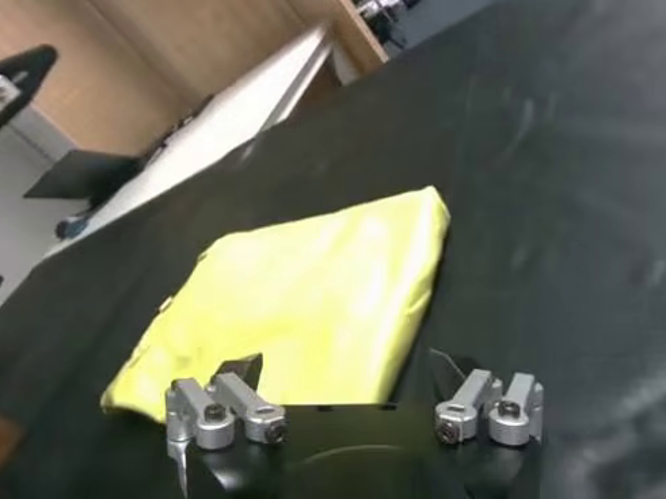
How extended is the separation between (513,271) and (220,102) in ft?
4.527

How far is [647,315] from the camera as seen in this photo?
0.204 m

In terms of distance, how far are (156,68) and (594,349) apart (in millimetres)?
1782

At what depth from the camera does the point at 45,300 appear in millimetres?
942

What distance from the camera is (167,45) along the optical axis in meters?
1.577

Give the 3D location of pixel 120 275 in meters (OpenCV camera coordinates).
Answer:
(-0.354, 0.044, 0.732)

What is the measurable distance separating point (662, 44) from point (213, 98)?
153.5 centimetres

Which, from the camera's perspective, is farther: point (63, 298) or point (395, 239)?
point (63, 298)

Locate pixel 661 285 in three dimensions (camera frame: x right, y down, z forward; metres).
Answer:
(0.154, 0.017, 0.210)

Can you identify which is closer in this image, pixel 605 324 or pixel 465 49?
pixel 605 324

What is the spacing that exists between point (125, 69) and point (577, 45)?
207.6 centimetres

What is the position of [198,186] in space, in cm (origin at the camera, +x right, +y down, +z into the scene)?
(-24.6, -11.5, 81.6)

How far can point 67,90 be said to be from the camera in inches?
71.98

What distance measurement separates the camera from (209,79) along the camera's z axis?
162.8 cm

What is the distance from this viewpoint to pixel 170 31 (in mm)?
1541

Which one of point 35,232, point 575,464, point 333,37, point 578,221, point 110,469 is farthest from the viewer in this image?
point 35,232

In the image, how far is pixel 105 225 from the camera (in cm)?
112.5

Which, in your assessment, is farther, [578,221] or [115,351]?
[115,351]

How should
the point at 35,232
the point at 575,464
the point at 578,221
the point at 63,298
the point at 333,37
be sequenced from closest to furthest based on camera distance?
the point at 575,464, the point at 578,221, the point at 63,298, the point at 333,37, the point at 35,232

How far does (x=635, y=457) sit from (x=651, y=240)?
0.369ft

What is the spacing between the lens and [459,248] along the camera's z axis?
12.12 inches

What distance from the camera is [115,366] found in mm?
500

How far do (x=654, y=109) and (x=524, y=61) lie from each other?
0.562 feet
